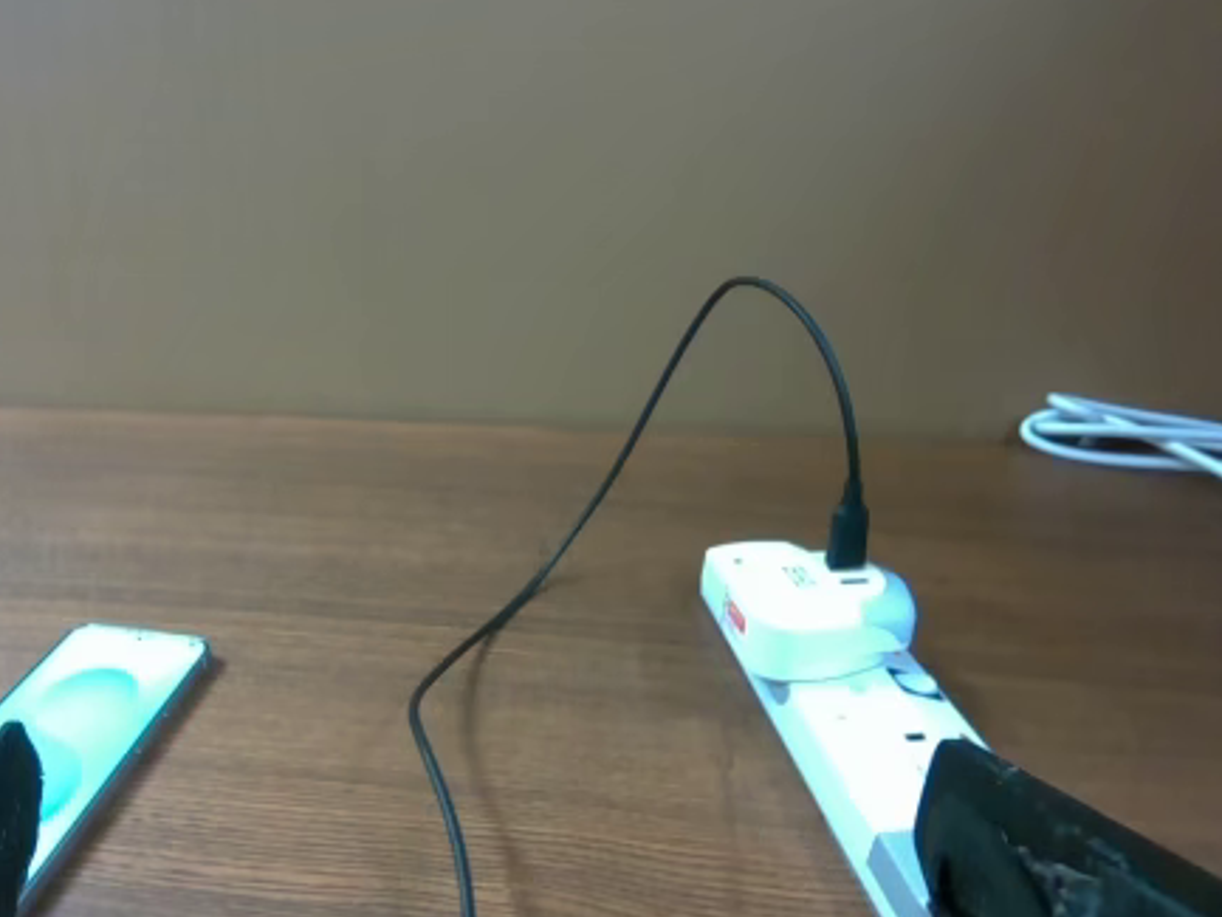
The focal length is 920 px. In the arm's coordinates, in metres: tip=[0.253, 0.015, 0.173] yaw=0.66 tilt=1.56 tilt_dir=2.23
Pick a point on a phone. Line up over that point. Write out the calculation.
Phone: pixel (103, 689)
Where the gripper would land: below the picture
Offset right in the picture ≈ -0.156 m
Offset up in the picture ≈ 0.228 m
Picture right, in the arm's axes = (cos(yaw), sin(yaw)) = (cos(0.66), sin(0.66)) = (0.790, 0.613)
Picture up, in the arm's axes = (-sin(yaw), cos(yaw)) = (-0.613, 0.790)
Move = offset right × picture right + offset up × picture up = -0.156 × (0.790, 0.613) + 0.228 × (-0.613, 0.790) = (-0.263, 0.084) m
New position = tip + move = (0.253, 0.015) + (-0.263, 0.084) = (-0.010, 0.099) m
Distance to move = √((-0.263)² + 0.084²) = 0.276 m
Lined up to begin with (within 0.02 m)? 0.276 ≥ 0.02, so no
